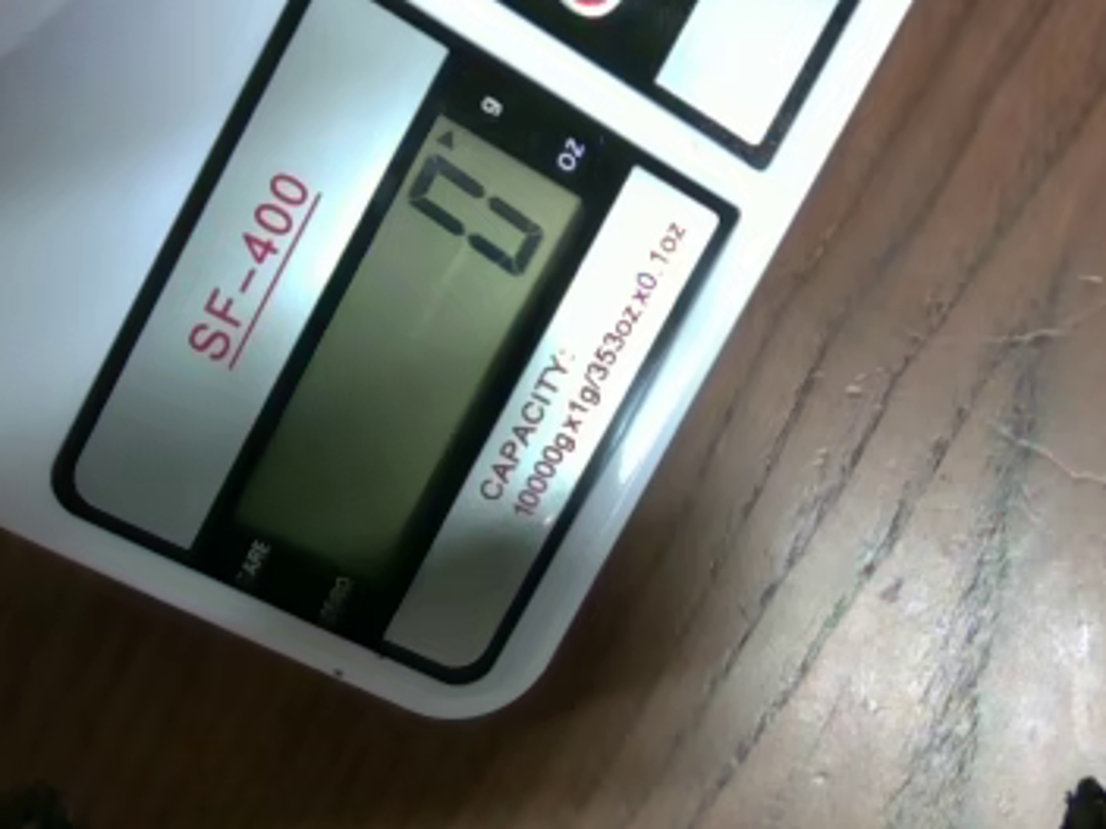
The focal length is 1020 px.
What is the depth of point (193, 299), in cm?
11.4
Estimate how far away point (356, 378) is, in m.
0.12
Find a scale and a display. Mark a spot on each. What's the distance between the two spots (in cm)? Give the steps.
Scale: pixel (265, 303), depth ~ 11.6 cm
Display: pixel (482, 218), depth ~ 11.9 cm
Offset in the image plane ~ 2.7 cm
Depth offset = 11.9 - 11.6 = 0.3 cm
Total distance = sqrt(offset in the image plane**2 + depth offset**2) = sqrt(2.7**2 + 0.3**2) = 2.7 cm
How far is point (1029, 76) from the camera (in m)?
0.14
